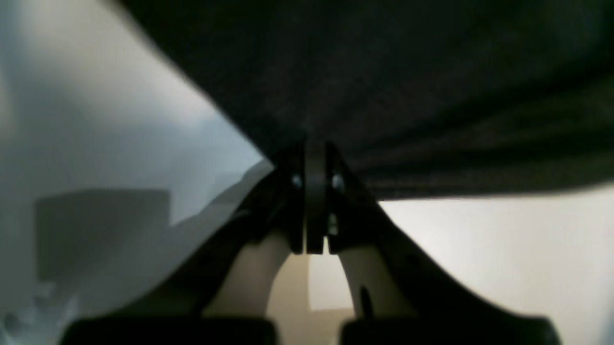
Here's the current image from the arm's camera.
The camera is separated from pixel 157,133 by eleven centimetres.
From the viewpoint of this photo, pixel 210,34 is eleven centimetres away.
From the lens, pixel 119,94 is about eleven centimetres away.
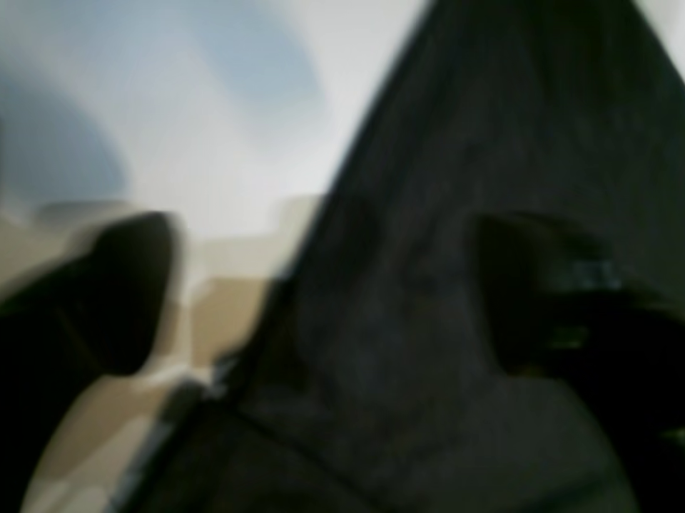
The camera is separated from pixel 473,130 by seventeen centimetres.
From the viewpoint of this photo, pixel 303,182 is fifteen centimetres away.
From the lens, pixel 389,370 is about seventeen centimetres away.
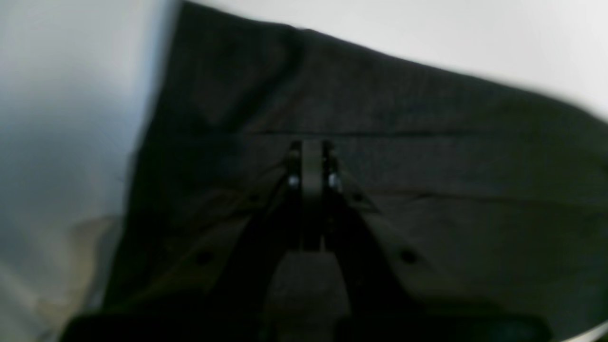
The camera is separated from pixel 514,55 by eighteen centimetres.
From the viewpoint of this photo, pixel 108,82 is fifteen centimetres away.
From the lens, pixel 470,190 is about eighteen centimetres away.
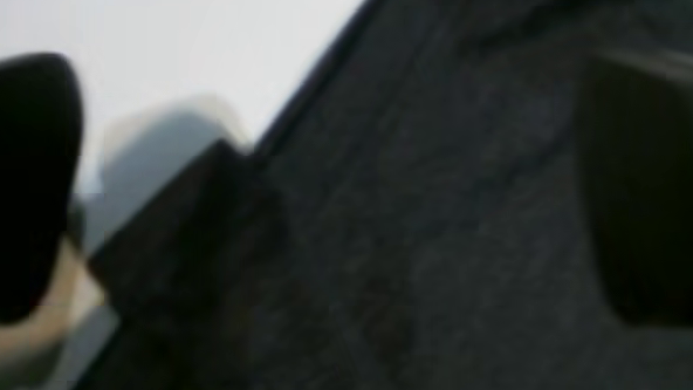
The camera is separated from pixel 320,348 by nineteen centimetres.
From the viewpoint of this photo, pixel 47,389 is sixteen centimetres away.
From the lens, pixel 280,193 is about nineteen centimetres away.
